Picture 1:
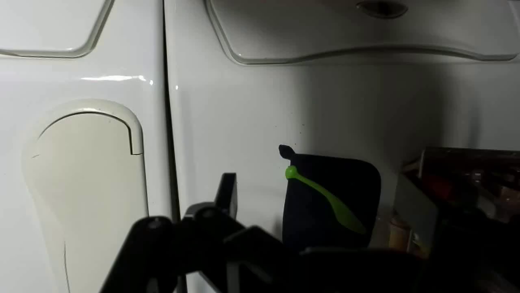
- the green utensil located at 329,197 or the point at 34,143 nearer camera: point at 34,143
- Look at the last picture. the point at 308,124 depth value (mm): 425
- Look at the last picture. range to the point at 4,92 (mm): 339
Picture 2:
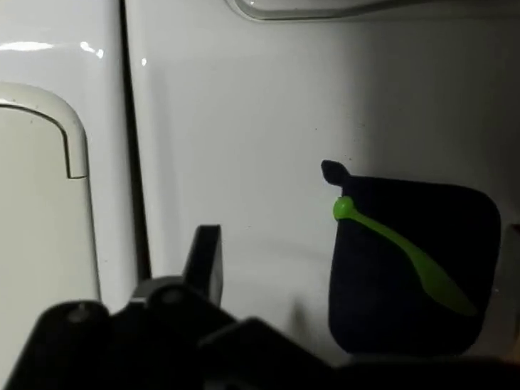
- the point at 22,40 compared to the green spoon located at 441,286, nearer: point at 22,40
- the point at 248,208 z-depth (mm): 418
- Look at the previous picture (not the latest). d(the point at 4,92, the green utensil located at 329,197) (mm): 423
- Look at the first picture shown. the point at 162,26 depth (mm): 366
